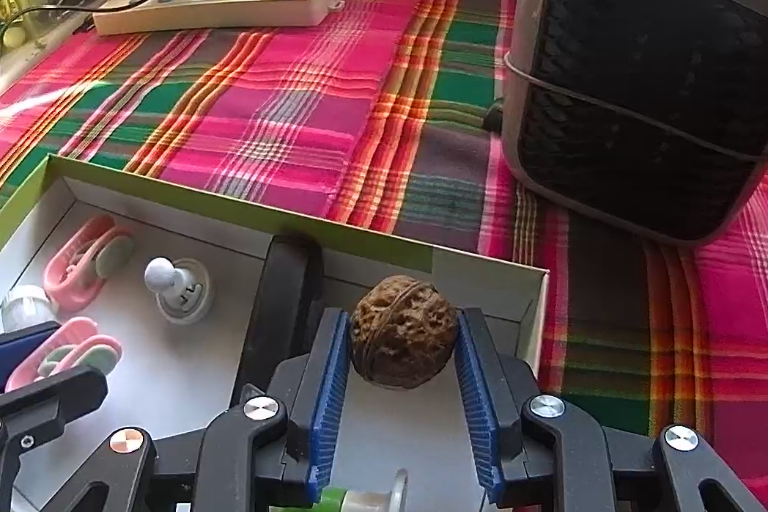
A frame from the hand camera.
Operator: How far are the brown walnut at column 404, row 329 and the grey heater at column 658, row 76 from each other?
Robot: About 11.6 cm apart.
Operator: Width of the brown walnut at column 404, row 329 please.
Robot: About 2.7 cm across.
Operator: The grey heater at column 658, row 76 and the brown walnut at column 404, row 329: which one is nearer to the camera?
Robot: the brown walnut
